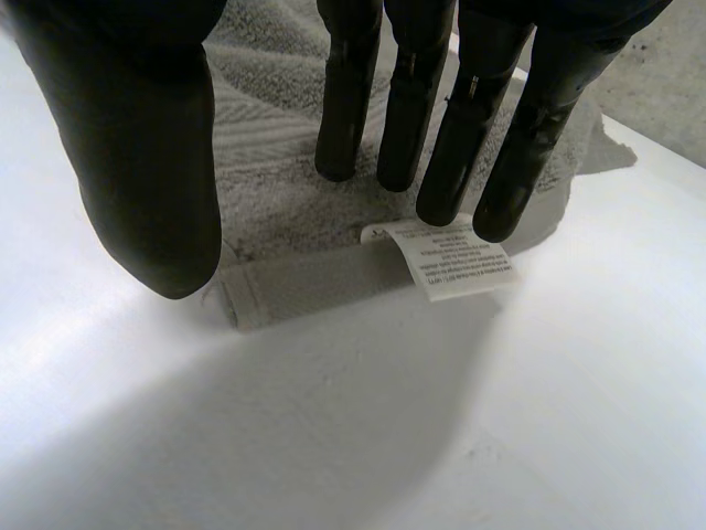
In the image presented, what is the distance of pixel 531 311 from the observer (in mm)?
172

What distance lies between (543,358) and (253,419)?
0.11 meters

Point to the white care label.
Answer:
(452, 256)

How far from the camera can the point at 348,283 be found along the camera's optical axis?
0.478 feet

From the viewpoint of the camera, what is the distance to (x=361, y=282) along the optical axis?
14.8 centimetres

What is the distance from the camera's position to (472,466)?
0.12m

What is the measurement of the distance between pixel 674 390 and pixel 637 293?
0.181 feet

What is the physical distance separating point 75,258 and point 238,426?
0.220 feet

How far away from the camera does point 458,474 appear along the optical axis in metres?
0.12

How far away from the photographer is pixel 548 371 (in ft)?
0.50

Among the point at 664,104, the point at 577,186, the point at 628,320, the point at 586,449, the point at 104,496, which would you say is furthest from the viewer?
the point at 664,104

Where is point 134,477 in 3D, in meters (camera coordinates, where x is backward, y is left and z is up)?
(-0.092, 0.046, -0.046)

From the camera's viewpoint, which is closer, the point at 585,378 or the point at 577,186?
the point at 585,378

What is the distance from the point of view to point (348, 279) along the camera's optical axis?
0.15m

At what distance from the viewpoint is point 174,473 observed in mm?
95

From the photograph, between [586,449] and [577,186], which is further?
[577,186]

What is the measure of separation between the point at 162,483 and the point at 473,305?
0.376 feet

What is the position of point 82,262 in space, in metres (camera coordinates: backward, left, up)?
(-0.122, 0.076, 0.000)
